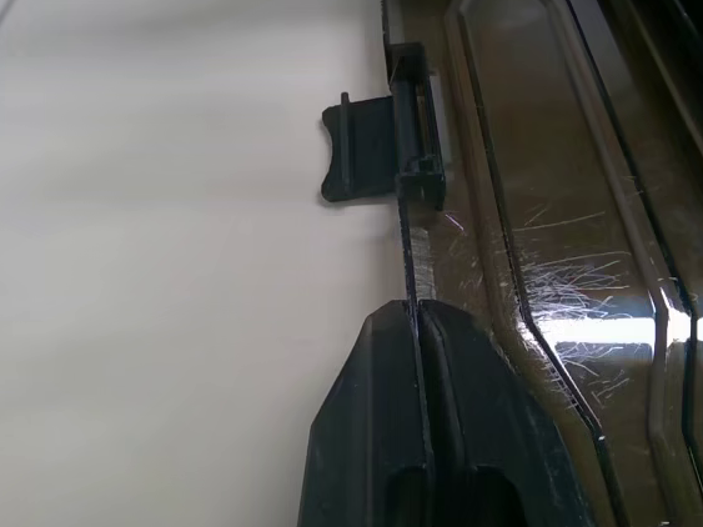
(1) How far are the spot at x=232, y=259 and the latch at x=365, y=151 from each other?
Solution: approx. 43 mm
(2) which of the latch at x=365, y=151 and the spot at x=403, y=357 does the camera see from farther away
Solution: the latch at x=365, y=151
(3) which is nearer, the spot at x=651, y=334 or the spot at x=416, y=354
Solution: the spot at x=416, y=354
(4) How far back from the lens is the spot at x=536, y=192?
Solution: approx. 115 mm
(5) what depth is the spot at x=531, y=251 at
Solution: approx. 107 mm
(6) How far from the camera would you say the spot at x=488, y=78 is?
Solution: approx. 135 mm
